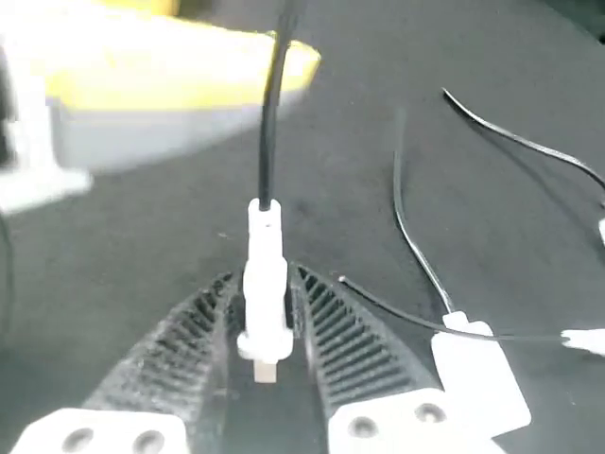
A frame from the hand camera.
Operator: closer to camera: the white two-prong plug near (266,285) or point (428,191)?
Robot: The white two-prong plug near (266,285).
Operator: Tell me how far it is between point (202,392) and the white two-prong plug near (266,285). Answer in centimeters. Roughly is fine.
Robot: 4 cm.
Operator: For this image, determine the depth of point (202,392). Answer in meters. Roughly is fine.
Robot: 0.08 m.
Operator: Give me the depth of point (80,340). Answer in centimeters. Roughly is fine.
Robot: 20 cm.
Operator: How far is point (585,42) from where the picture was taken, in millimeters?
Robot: 364 mm.
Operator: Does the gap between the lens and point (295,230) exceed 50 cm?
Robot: No.
